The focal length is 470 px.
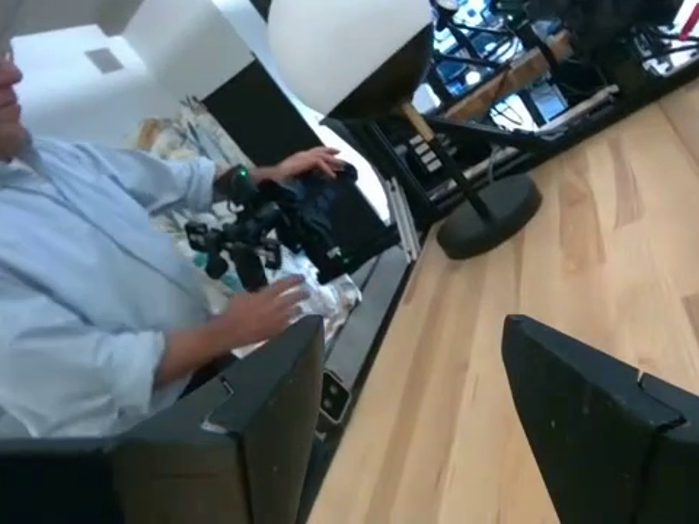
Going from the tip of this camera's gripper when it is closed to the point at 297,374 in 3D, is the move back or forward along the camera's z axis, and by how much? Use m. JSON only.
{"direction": "back", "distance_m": 0.025}

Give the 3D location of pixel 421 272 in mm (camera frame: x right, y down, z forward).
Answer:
(106, 16, 684)

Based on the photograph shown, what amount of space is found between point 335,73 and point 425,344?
0.319m

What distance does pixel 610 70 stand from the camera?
61.0 centimetres

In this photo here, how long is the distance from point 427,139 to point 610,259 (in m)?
0.290

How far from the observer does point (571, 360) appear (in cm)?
7.7

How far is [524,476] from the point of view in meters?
0.301

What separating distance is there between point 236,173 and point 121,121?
291.7 cm

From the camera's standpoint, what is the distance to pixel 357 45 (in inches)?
20.40

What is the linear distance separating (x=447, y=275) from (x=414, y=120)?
0.671 ft

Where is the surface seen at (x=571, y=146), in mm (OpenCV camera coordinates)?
(326, -170, 674)

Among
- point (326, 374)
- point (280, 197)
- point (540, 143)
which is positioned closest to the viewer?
point (326, 374)

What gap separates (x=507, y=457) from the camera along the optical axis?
32.3 centimetres

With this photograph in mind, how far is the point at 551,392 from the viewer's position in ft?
0.266

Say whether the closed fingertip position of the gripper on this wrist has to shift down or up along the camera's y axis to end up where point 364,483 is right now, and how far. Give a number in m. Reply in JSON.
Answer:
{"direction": "down", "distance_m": 0.171}

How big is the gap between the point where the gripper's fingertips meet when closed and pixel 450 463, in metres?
0.286

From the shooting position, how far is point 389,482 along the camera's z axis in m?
0.385

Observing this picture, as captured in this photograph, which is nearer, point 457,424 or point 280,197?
point 457,424

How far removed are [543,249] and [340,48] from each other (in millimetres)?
313

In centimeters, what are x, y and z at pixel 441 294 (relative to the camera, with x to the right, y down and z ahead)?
(11.5, 4.1, 58.3)

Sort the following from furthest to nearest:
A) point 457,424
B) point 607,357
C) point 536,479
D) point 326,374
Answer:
point 326,374
point 457,424
point 536,479
point 607,357

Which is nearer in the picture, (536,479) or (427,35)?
(536,479)

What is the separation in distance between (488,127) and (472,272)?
27.6 cm

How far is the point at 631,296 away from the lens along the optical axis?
35.7 cm

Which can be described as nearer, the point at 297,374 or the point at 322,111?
the point at 297,374

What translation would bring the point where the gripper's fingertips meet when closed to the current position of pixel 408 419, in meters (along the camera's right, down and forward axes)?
(0.037, 0.125, 0.321)

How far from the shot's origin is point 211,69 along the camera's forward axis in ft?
11.366
